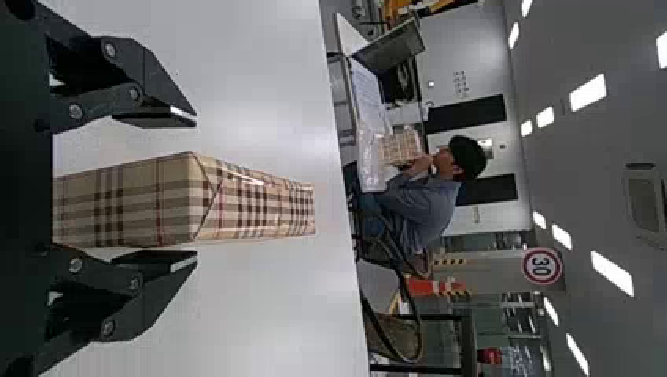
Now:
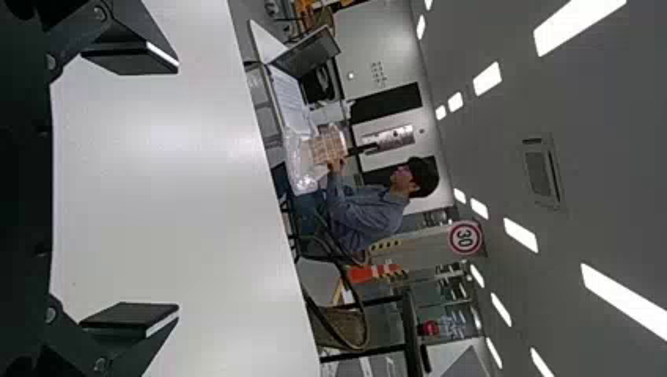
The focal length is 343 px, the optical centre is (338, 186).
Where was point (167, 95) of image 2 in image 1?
[246, 59]
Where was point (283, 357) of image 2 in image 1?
[332, 350]
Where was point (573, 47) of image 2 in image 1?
out of view
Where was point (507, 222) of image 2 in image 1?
[595, 256]
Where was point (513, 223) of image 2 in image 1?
[603, 259]
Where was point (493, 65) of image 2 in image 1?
[597, 78]
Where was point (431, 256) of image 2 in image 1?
[499, 281]
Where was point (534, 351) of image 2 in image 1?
out of view
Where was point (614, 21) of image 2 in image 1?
out of view
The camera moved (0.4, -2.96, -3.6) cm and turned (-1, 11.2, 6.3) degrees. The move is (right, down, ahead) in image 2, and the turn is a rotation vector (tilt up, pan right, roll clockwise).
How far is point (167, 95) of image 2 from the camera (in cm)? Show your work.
Same point in image 1: (246, 59)
Lens distortion: small
With the camera's turn undone = (246, 59) rotated by (1, -11.2, -6.3) degrees = (153, 57)
Disparity in y = 57 - 95 = -38 px
Pixels from centre = 57 - 186 = -129 px
Depth = (focal length · move down - pixels from centre · move ahead) / disparity = (343 · (-2.96) - (-129) · (-3.6)) / (-38) = (-1015.28 - 464.4) / (-38) = -1479.68 / (-38) = 38.9 cm
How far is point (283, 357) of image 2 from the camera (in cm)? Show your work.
Same point in image 1: (332, 350)
Lens distortion: small
With the camera's turn undone = (332, 350) rotated by (1, -11.2, -6.3) degrees = (282, 349)
Disparity in y = 349 - 357 = -8 px, too small to triangulate
Depth ≈ 50.9 cm
